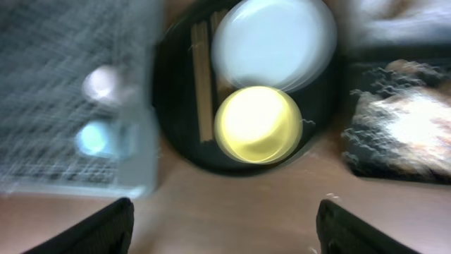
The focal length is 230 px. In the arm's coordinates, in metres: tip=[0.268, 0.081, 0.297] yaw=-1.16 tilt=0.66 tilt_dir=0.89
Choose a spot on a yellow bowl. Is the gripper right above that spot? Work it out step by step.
Yellow bowl: at (258, 118)
Spot straight below the gripper: (285, 172)
Gap right in the picture ≈ -0.043 m
Gap up in the picture ≈ 0.093 m
Picture right, in the arm's axes = (cos(yaw), sin(yaw)) = (cos(-1.16), sin(-1.16)) = (0.399, -0.917)
Picture up, in the arm's axes = (-sin(yaw), cos(yaw)) = (0.917, 0.399)
Move = gap right × picture right + gap up × picture up = -0.043 × (0.399, -0.917) + 0.093 × (0.917, 0.399) = (0.068, 0.077) m
Goal = tip + move = (0.268, 0.081) + (0.068, 0.077) = (0.336, 0.158) m
Distance to move = √(0.068² + 0.077²) = 0.103 m
Lined up (within 0.02 m)? 0.103 ≥ 0.02, so no
